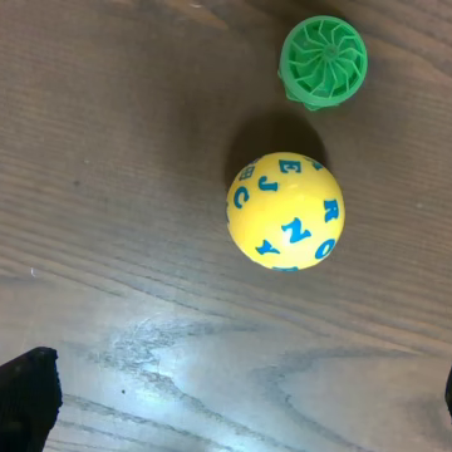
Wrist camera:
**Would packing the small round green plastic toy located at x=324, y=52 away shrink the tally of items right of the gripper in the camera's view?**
yes

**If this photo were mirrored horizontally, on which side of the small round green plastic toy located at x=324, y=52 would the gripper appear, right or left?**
right

